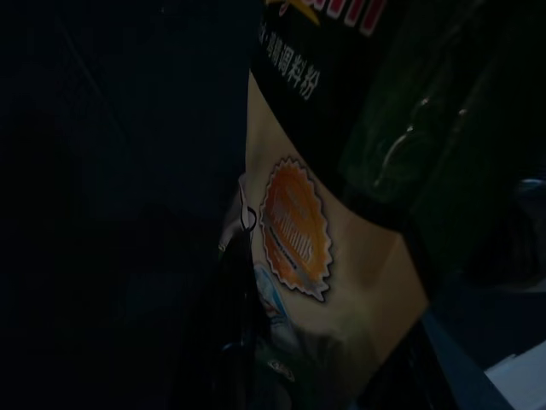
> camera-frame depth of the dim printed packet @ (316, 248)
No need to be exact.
Maybe 6 centimeters.
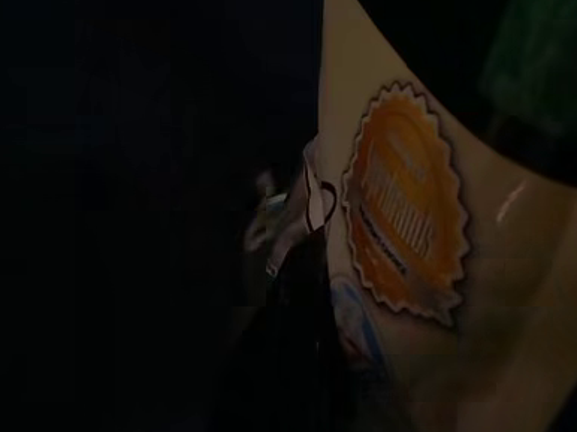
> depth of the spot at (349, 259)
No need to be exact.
Maybe 7 centimeters.
